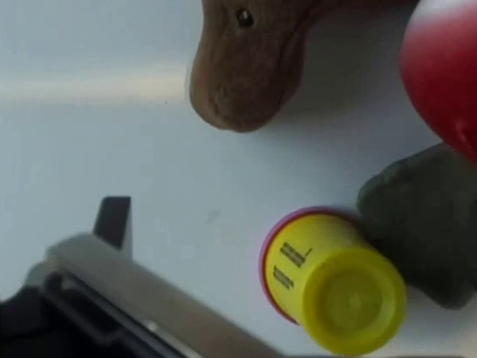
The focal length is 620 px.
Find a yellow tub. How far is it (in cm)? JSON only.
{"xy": [336, 283], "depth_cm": 21.8}
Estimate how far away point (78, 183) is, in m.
0.269
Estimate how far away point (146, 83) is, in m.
0.269
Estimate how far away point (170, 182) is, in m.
0.270
